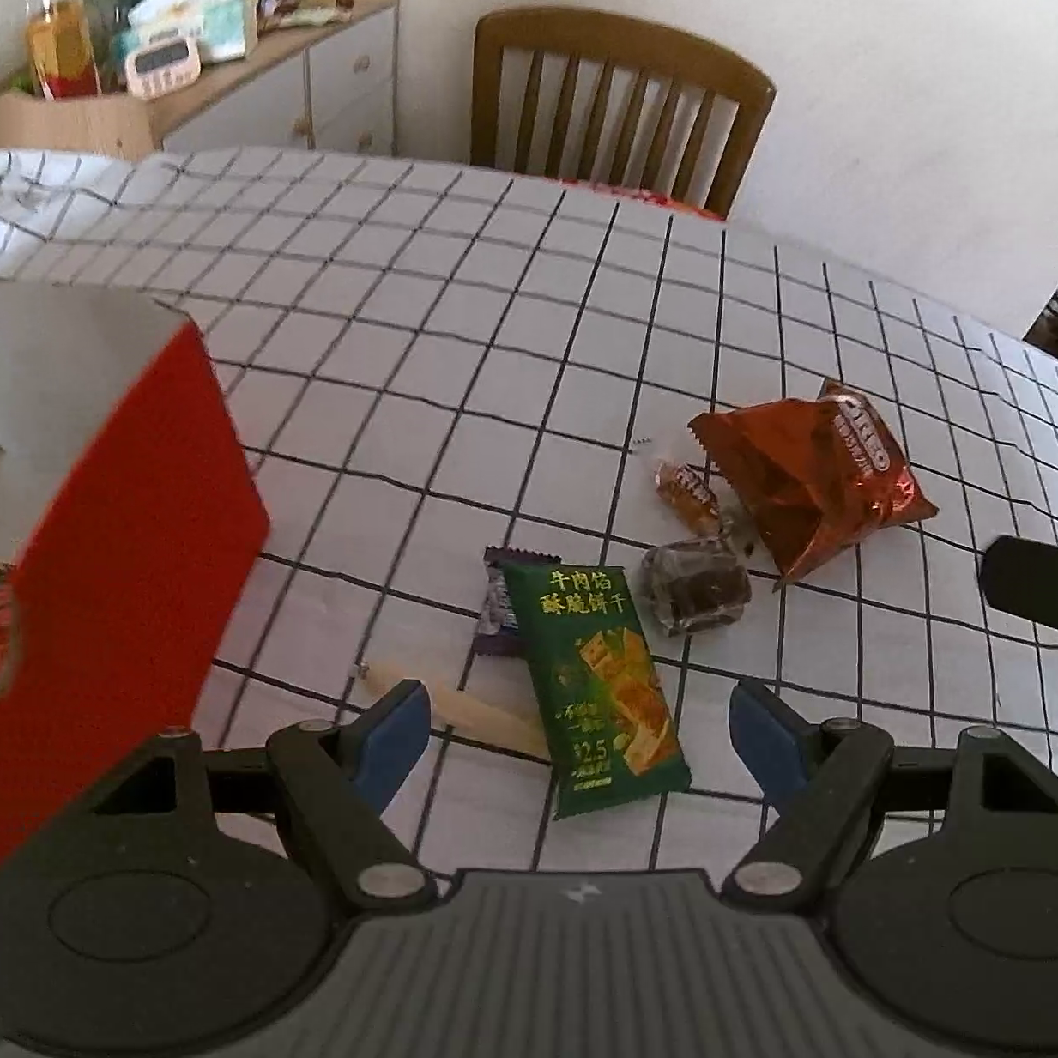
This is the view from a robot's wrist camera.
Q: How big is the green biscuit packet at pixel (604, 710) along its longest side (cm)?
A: 8.2
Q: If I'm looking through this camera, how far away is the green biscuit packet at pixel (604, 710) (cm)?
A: 19.9
